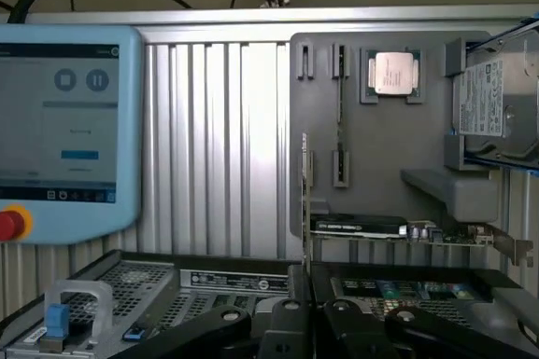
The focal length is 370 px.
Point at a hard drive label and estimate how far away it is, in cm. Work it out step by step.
Pixel: (489, 103)
Opposite edges: (481, 63), (481, 134)
Size in pixels = 134 − 63 = 71 px
Real size ≈ 6.1 cm
Distance from the camera = focal length × real size / size in pixels = 370 × 6.1 / 71 = 31.8 cm
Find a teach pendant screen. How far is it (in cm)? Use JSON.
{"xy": [51, 112], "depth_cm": 38.0}
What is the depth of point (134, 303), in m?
0.315
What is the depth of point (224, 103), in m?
0.402
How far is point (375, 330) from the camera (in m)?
0.090
